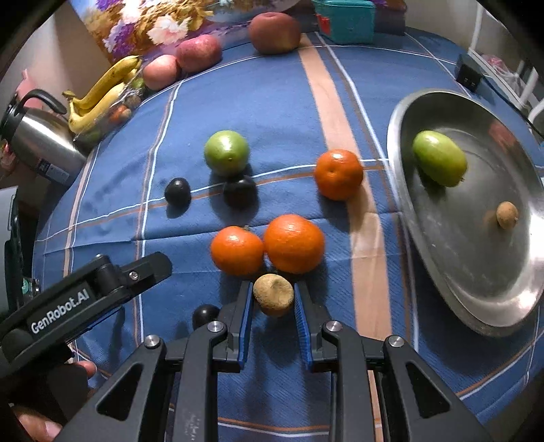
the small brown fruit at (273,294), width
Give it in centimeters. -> 2.2cm.
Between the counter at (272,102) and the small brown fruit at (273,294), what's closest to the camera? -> The small brown fruit.
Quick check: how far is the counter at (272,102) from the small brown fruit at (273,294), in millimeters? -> 187mm.
